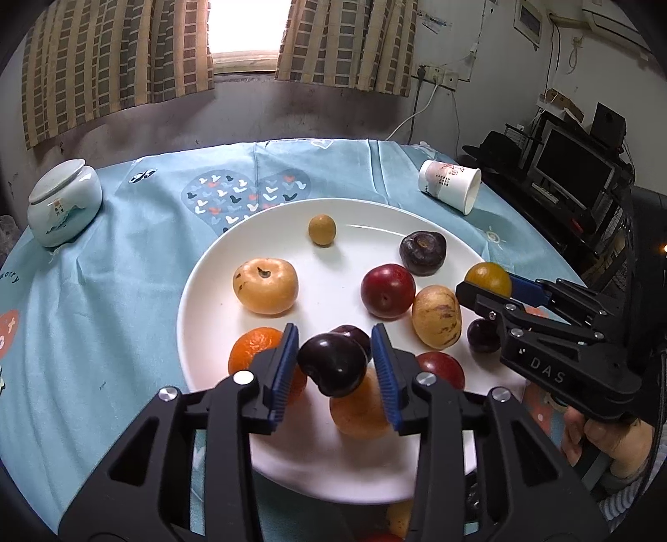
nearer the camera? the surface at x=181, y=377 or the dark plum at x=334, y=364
dark plum at x=334, y=364
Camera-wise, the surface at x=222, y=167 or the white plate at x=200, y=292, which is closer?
white plate at x=200, y=292
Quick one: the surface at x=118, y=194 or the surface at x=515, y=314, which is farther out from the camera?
surface at x=118, y=194
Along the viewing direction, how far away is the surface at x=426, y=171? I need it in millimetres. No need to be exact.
343
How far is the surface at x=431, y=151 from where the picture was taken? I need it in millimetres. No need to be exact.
489
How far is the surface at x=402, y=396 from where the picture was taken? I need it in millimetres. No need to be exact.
71
